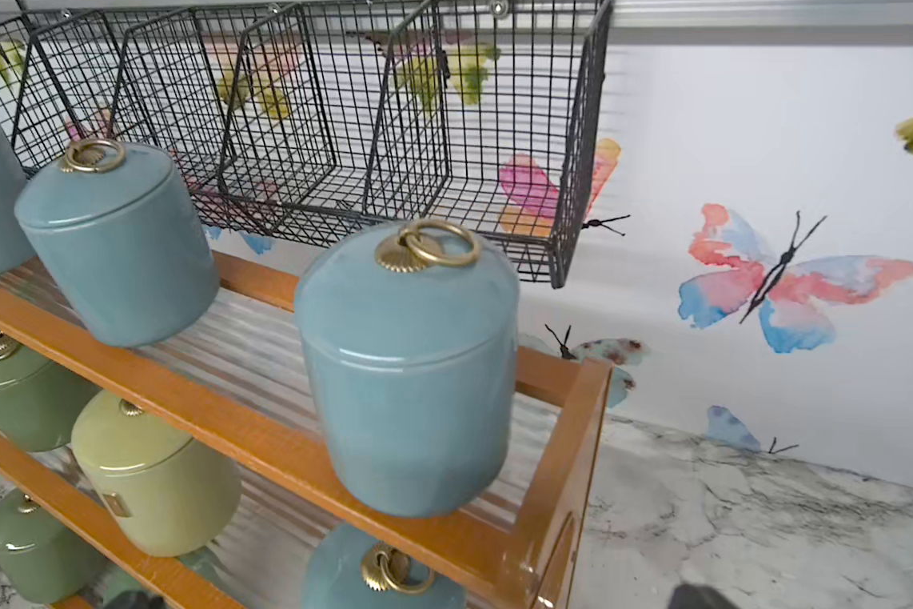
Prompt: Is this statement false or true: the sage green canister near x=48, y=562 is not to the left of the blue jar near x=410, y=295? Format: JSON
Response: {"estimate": "false"}

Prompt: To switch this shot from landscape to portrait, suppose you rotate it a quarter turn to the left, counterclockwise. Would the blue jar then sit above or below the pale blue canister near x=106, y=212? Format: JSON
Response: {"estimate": "above"}

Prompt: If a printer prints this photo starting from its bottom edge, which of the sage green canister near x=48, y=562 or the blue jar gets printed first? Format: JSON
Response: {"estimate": "the sage green canister"}

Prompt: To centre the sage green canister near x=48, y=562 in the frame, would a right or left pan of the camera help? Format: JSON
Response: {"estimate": "left"}

